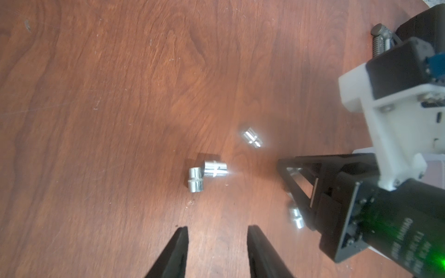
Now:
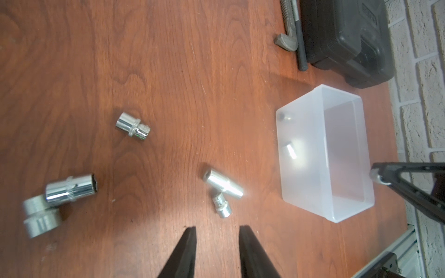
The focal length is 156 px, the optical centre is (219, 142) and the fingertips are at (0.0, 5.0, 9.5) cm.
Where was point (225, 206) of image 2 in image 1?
[299, 219]
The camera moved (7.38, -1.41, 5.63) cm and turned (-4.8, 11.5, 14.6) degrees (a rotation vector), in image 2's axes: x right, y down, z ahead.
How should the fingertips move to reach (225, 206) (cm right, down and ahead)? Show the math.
Match in image 1: (299, 219)
Lens distortion: small
Without the rotation = (299, 219) rotated by (4.8, -11.5, -14.6) degrees = (274, 182)
Disparity in x = 274 - 225 = 49 px
Pixels from centre = 274 - 219 = 55 px
Depth = (focal length * move right - pixels from centre * move ahead) / disparity = (156 * 7.38 - 55 * 5.63) / 49 = (1151.28 - 309.65) / 49 = 841.63 / 49 = 17.2 cm
Right of the camera ~ 0.7 cm
Down from the camera ~ 6.6 cm
From the fingertips = (right, down, depth) - fingertips = (0.7, 6.6, 17.2) - (0.0, 5.0, 9.5) = (0.7, 1.6, 7.7) cm
Between the fingers? no
